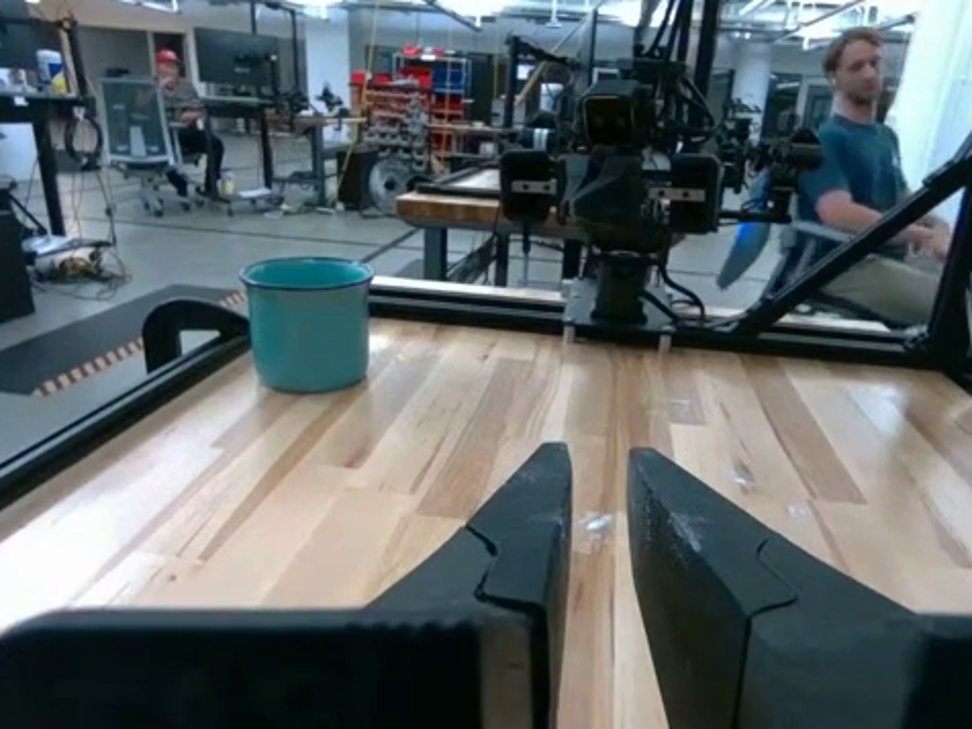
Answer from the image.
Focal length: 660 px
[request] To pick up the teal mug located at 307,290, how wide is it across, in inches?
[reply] 4
